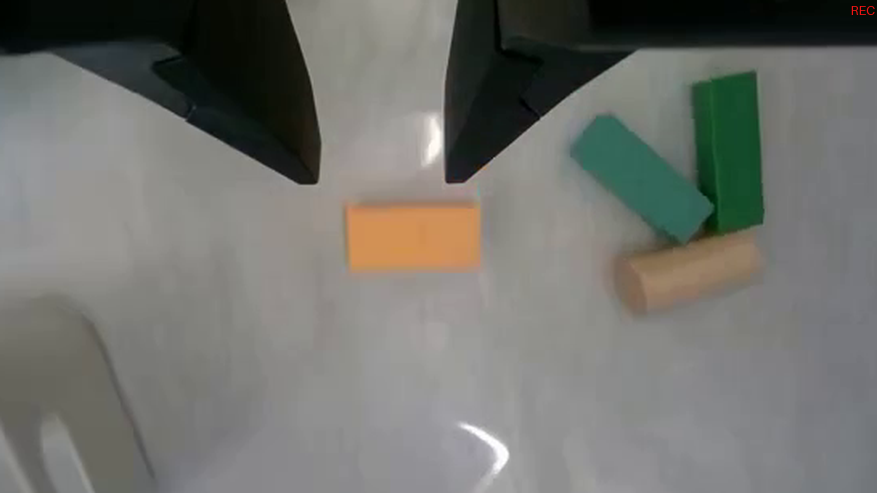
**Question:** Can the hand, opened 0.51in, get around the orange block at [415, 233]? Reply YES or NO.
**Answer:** NO.

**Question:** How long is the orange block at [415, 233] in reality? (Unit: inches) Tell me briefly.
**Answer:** The span of the orange block at [415, 233] along its longest direction is 2.4in.

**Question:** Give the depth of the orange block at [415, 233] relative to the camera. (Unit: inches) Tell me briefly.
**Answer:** From where the picture was taken, the orange block at [415, 233] is about 9.3in away.

